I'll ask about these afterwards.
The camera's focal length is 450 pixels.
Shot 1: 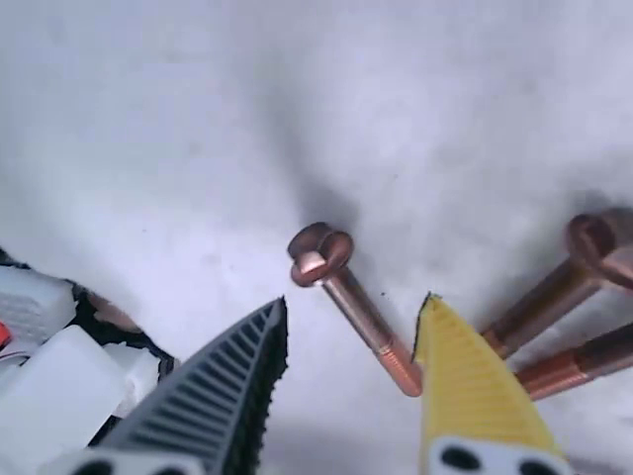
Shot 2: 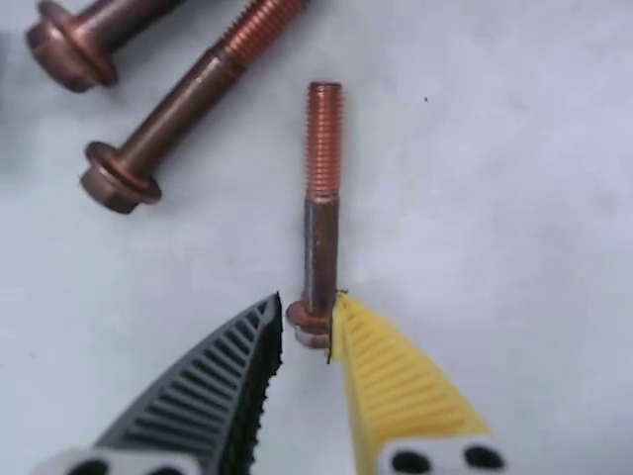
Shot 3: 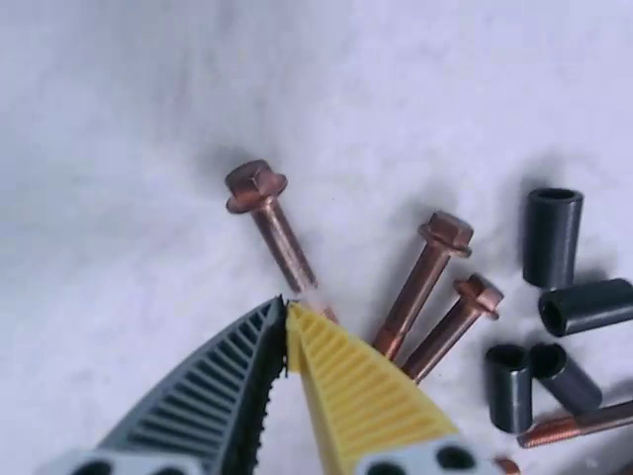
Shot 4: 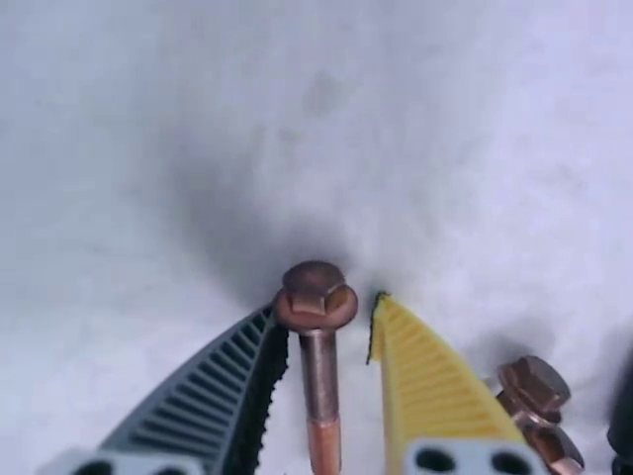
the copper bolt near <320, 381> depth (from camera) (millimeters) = 110
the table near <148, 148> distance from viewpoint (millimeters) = 100
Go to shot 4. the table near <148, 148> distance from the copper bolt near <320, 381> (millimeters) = 68
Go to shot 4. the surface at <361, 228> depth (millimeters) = 111
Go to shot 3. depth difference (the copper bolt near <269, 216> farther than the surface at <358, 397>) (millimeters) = 49
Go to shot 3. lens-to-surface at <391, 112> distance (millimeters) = 154
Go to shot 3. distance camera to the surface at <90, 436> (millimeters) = 171
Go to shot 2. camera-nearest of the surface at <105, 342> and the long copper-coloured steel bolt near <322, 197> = long copper-coloured steel bolt near <322, 197>
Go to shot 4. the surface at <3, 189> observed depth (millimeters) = 102
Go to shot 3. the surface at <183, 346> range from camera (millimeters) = 167
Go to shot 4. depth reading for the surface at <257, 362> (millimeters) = 99
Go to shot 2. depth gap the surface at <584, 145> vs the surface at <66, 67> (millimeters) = 33
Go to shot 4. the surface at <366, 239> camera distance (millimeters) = 112
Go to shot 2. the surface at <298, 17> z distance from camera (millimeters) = 114
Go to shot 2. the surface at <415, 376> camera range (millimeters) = 97
